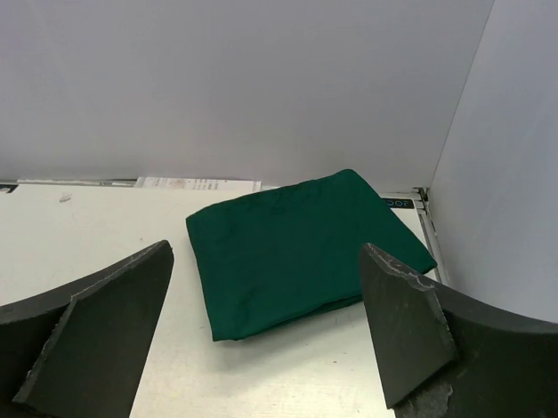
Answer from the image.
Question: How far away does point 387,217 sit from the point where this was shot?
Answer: 66.3 centimetres.

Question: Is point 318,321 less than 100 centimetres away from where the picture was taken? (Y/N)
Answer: Y.

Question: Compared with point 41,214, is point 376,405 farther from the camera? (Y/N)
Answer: N.

